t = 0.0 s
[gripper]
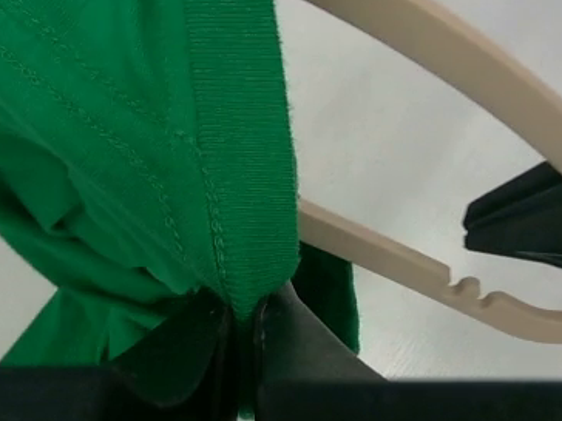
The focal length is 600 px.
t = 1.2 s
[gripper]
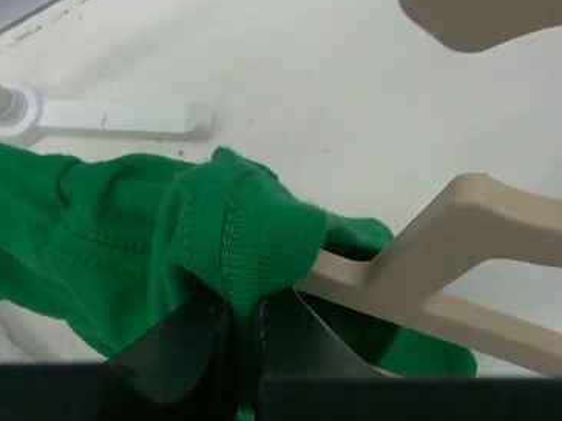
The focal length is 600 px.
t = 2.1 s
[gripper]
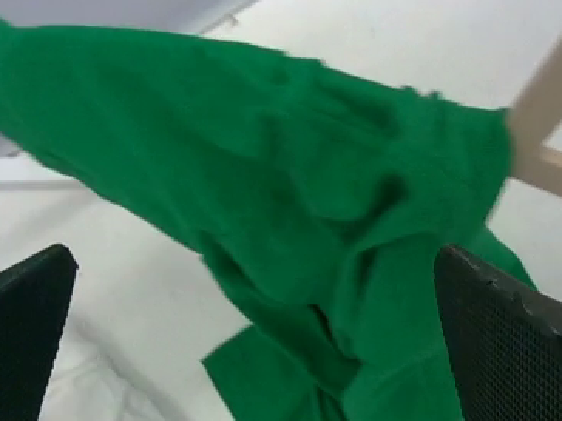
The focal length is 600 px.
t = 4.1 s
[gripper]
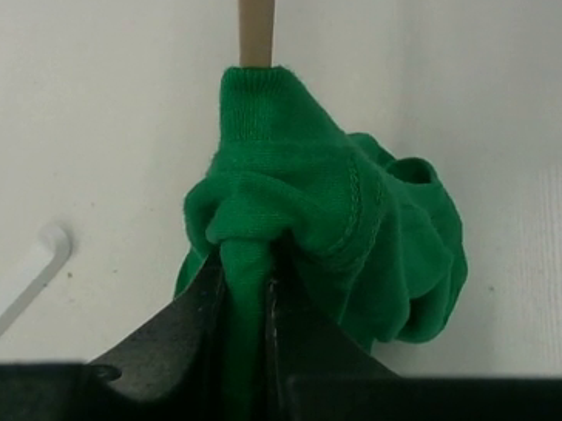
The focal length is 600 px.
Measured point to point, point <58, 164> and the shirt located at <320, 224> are 533 mm apart.
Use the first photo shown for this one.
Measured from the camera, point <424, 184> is 524 mm away.
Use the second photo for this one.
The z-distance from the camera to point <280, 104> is 562 mm.
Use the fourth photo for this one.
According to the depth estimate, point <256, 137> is 123 mm from the camera.
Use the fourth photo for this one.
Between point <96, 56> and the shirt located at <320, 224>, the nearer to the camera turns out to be the shirt located at <320, 224>.
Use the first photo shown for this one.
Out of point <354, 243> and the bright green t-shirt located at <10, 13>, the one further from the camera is point <354, 243>.
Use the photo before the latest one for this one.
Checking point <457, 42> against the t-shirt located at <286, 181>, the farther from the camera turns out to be point <457, 42>.
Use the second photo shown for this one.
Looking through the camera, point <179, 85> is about 571 mm away.
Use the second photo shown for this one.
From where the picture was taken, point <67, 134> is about 562 mm away.
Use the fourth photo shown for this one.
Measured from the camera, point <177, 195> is 565 mm away.
